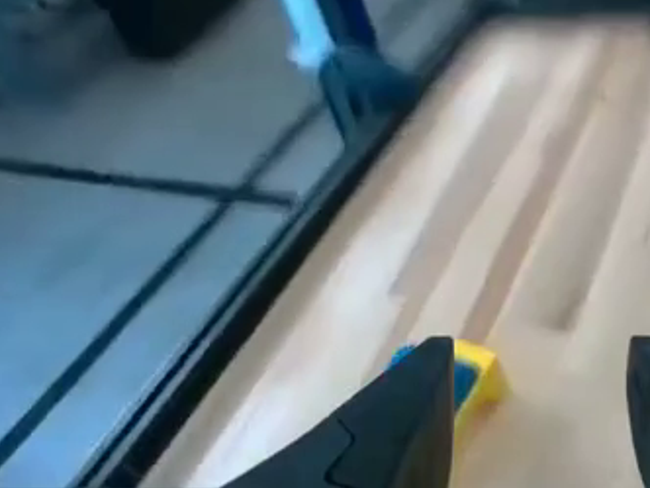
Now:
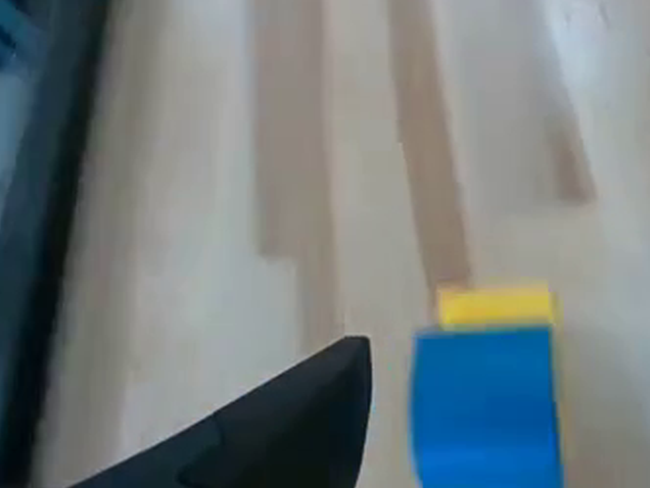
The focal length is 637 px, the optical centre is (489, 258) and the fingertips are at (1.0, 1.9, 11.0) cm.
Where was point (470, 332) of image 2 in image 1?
[462, 364]
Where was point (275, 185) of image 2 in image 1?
[416, 259]
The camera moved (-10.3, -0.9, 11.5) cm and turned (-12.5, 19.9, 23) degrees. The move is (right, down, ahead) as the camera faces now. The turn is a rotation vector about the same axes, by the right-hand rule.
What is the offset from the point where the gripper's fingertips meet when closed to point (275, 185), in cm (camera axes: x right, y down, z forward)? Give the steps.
In image 1: (416, 259)
Lens distortion: small
Without the rotation = (416, 259) rotated by (12.5, -19.9, -23) degrees = (151, 194)
Shift in x = 151 - 275 = -124 px
Pixels from centre = 151 - 489 = -338 px
Depth = (focal length * move right - pixels from centre * move ahead) / shift = (637 * (-10.3) - (-338) * 11.5) / (-124) = (-6561.1 - (-3887)) / (-124) = -2674.1 / (-124) = 21.6 cm
Right of the camera = (x - centre x) * depth / focal length = (275 - 489) * 21.6 / 637 = -7.3 cm
Down from the camera = (y - centre y) * depth / focal length = (185 - 258) * 21.6 / 637 = -2.5 cm
Offset = (right, down, depth) - fingertips = (-7.3, -2.5, 21.6) - (1.0, 1.9, 11.0) = (-8.3, -4.4, 10.6) cm
Between the fingers? no
